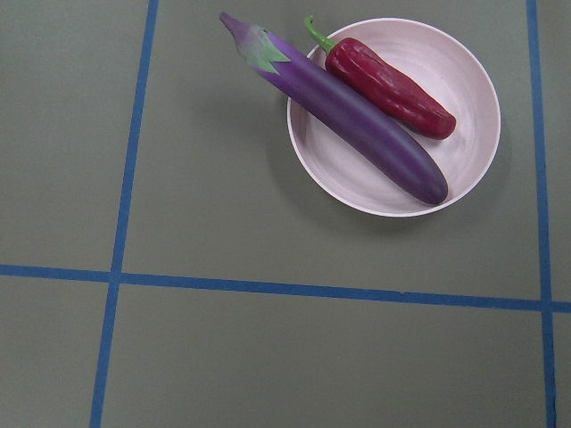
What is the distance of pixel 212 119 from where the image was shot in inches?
16.36

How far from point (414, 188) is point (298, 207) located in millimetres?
108

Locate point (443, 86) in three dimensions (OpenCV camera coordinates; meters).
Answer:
(0.157, -0.129, 0.412)

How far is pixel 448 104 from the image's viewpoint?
0.408 meters

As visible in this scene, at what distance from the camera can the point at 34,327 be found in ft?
1.257

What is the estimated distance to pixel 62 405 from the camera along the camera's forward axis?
0.371 m

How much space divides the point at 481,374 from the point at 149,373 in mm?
299

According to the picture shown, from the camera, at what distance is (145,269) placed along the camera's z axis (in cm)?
39.1

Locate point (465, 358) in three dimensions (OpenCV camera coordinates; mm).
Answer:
(163, 130, 374)

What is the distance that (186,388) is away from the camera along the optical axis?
373mm

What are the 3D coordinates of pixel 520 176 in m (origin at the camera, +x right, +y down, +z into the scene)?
(0.228, -0.038, 0.402)

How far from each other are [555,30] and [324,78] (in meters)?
0.266

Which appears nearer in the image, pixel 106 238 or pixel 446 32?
pixel 106 238

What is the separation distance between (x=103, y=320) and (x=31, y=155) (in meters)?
0.180

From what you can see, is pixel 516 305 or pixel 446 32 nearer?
pixel 516 305

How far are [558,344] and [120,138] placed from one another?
457mm

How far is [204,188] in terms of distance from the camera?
40.3 centimetres

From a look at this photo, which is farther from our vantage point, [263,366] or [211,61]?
[211,61]

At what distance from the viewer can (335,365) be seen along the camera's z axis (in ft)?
1.229

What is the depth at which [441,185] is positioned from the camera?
36.6cm

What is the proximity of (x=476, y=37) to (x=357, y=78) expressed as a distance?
15.5cm
